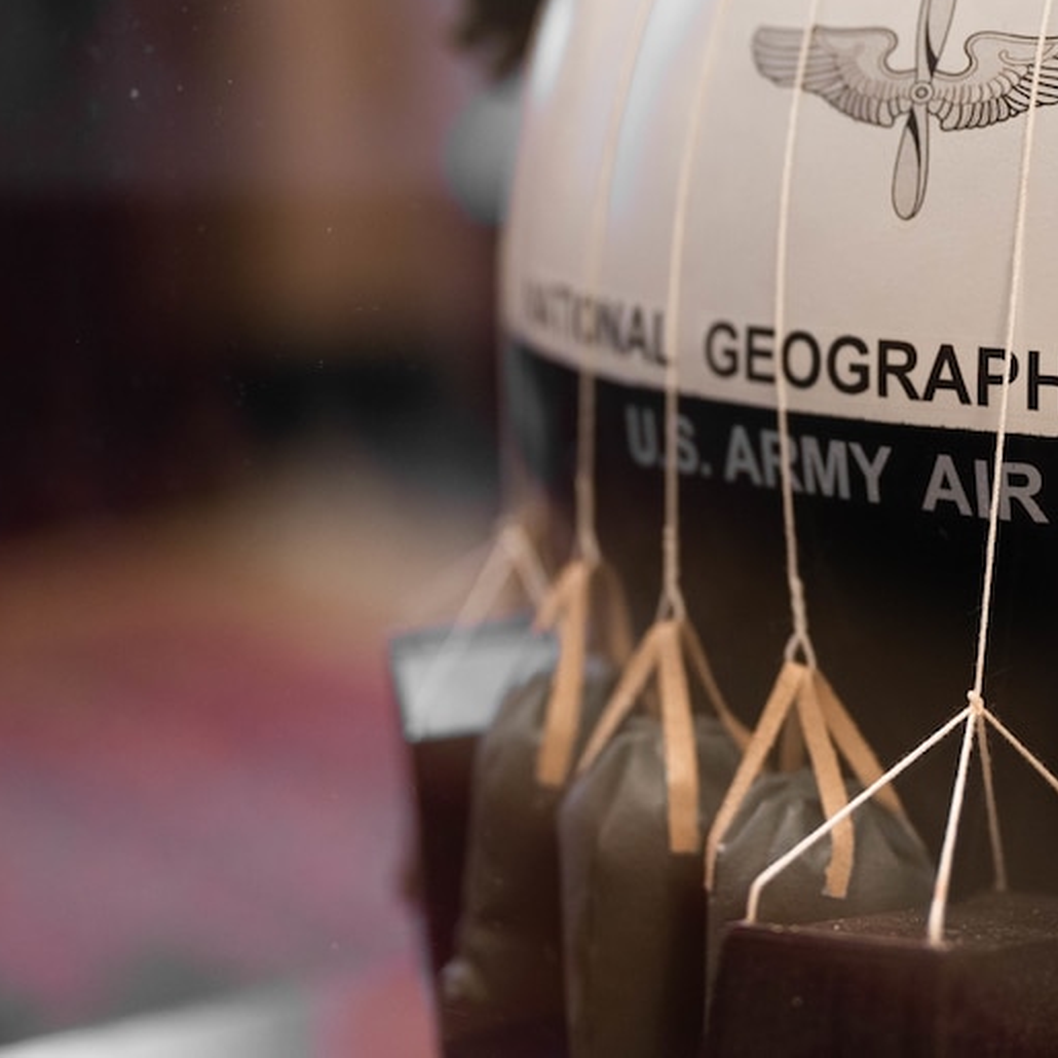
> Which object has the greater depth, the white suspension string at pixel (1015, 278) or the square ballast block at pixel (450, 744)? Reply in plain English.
In this photo, of the white suspension string at pixel (1015, 278) and the square ballast block at pixel (450, 744), the more distant one is the square ballast block.
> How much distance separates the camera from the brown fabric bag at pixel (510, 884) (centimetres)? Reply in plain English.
Measured from the camera, the brown fabric bag at pixel (510, 884) is 55.3 centimetres away.
